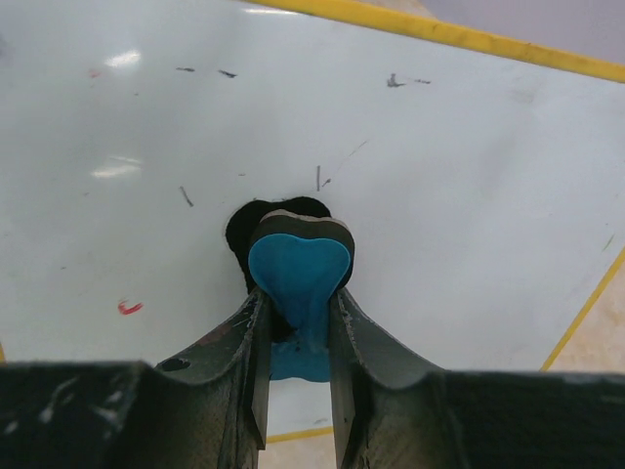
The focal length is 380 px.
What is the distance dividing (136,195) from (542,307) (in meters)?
0.194

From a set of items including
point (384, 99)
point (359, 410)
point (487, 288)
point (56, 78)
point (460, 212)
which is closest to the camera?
point (359, 410)

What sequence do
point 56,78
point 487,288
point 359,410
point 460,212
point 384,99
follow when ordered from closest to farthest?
point 359,410 < point 56,78 < point 384,99 < point 460,212 < point 487,288

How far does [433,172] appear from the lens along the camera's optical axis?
5.55 inches

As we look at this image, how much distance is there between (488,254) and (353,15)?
0.369 ft

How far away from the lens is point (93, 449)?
0.032 m

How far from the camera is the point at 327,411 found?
0.711 feet

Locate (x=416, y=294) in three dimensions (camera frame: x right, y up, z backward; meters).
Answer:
(0.046, -0.025, -0.170)

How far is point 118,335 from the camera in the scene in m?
0.148

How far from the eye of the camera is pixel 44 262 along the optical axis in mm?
127

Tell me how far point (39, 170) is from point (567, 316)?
243mm

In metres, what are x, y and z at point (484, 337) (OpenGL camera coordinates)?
(0.089, -0.051, -0.196)

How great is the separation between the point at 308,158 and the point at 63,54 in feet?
0.243

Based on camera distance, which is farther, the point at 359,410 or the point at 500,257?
the point at 500,257

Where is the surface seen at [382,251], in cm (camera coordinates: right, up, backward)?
(2.8, -0.6, -15.4)

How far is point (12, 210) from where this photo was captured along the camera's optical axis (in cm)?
11.7

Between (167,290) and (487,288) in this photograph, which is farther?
(487,288)

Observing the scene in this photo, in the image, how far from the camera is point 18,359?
0.144 meters

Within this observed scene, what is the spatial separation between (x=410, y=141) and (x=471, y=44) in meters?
0.035

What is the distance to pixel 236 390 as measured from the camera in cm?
7.6

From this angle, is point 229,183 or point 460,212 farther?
point 460,212

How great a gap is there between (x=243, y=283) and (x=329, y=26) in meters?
0.093

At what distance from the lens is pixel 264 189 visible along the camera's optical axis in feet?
0.429
